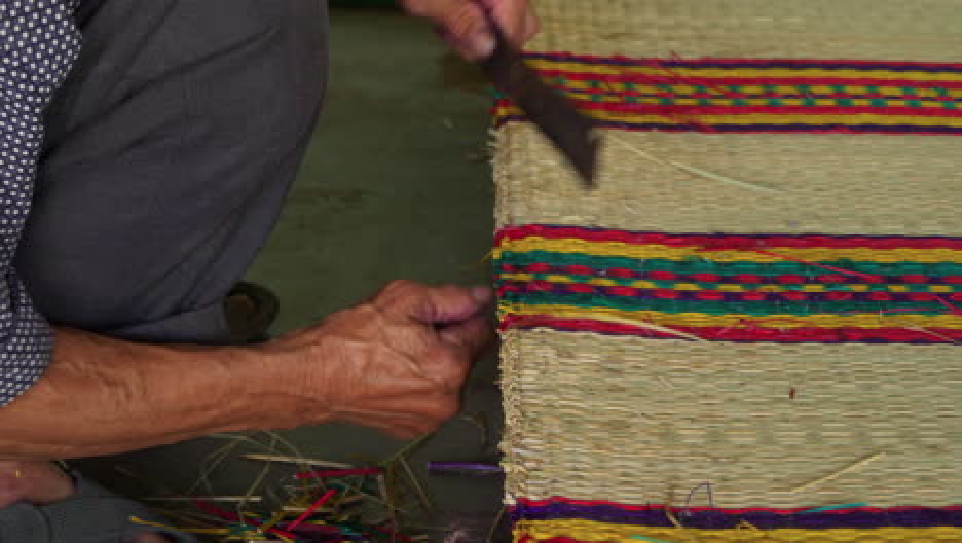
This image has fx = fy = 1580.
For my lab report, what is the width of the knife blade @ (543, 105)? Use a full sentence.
The width of the knife blade @ (543, 105) is 2.8cm.
